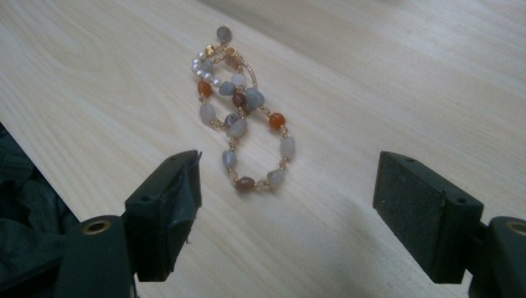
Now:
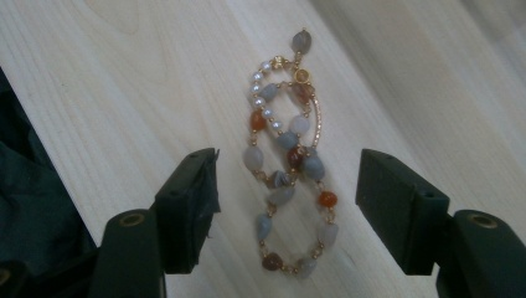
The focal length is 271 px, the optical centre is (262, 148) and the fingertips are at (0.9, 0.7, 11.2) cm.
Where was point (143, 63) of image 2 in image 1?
[109, 84]
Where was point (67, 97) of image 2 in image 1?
[52, 124]
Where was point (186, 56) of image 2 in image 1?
[141, 69]
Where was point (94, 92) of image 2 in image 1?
[74, 114]
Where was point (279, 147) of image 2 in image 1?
[225, 100]
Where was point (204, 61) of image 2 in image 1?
[154, 68]
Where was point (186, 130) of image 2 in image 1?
[151, 116]
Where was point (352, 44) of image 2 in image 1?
[262, 25]
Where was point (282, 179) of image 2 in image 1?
[233, 117]
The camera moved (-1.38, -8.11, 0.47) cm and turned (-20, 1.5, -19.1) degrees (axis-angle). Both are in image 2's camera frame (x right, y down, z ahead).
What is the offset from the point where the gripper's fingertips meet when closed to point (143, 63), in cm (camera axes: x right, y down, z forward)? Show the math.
Match in image 1: (109, 84)
Lens distortion: small
Without the rotation = (109, 84) rotated by (20, -1.5, 19.1) degrees = (121, -94)
Shift in y = -94 − 63 = -157 px
Pixels from centre = -94 − 148 = -242 px
Depth = (focal length × move down − pixels from centre × move ahead) ÷ shift = (271 × (-8.11) − (-242) × 0.47) ÷ (-157) = (-2197.81 − (-113.74)) ÷ (-157) = -2084.07 ÷ (-157) = 13.3 cm
Right of the camera = (x − centre x) × depth ÷ focal length = (143 − 262) × 13.3 ÷ 271 = -5.8 cm
Down from the camera = (y − centre y) × depth ÷ focal length = (63 − 148) × 13.3 ÷ 271 = -4.2 cm
From the fingertips = (right, down, depth) − fingertips = (-5.8, -4.2, 13.3) − (0.9, 0.7, 11.2) = (-6.7, -4.9, 2.1) cm
Between the fingers? no
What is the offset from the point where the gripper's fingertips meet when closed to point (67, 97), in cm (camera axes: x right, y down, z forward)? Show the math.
Match in image 1: (52, 124)
Lens distortion: small
Without the rotation = (52, 124) rotated by (20, -1.5, 19.1) degrees = (47, -64)
Shift in y = -64 − 97 = -161 px
Pixels from centre = -64 − 148 = -212 px
Depth = (focal length × move down − pixels from centre × move ahead) ÷ shift = (271 × (-8.11) − (-212) × 0.47) ÷ (-161) = (-2197.81 − (-99.64)) ÷ (-161) = -2098.17 ÷ (-161) = 13.0 cm
Right of the camera ≈ -9.5 cm
Down from the camera ≈ -2.5 cm
From the fingertips = (right, down, depth) − fingertips = (-9.5, -2.5, 13.0) − (0.9, 0.7, 11.2) = (-10.4, -3.2, 1.8) cm
Between the fingers? no
